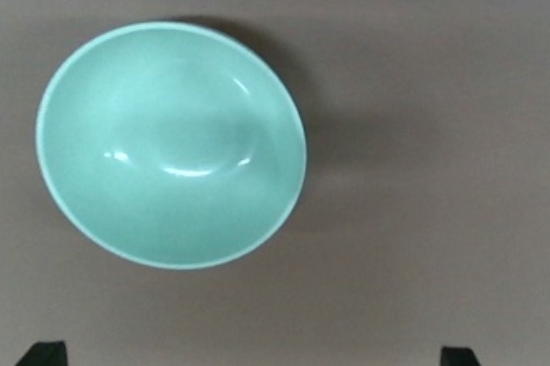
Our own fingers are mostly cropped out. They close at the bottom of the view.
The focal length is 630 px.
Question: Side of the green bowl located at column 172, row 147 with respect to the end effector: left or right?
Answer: left

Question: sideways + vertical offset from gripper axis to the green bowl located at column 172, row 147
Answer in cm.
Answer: left by 6.2 centimeters, then up by 2.6 centimeters

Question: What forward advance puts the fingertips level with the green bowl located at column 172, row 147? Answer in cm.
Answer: 20.6 centimeters

